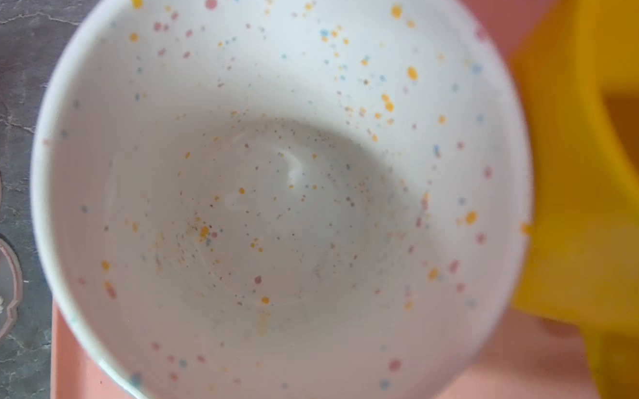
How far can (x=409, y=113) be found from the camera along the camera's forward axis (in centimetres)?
8.4

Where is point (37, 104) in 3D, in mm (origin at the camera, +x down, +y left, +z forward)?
(-56, 177, 177)

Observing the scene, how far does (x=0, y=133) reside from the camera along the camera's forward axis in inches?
6.84

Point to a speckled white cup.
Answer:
(279, 171)

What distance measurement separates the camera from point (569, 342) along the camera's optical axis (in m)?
0.14

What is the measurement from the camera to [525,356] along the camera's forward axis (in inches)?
5.54

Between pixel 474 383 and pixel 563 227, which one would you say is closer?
pixel 563 227

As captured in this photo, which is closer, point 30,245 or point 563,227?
point 563,227

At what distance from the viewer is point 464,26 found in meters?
0.07

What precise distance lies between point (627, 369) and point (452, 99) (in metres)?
0.10

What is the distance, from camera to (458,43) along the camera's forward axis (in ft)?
0.22

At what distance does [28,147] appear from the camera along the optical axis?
0.561ft

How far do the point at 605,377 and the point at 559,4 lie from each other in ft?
0.35

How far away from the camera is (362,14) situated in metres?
0.07

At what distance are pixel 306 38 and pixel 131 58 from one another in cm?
4.2

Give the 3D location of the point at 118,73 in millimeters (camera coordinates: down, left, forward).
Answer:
(-25, 43, 63)

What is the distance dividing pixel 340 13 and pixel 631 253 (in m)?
0.07

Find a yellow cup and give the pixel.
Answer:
(634,121)

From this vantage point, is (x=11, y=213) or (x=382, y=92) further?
(x=11, y=213)
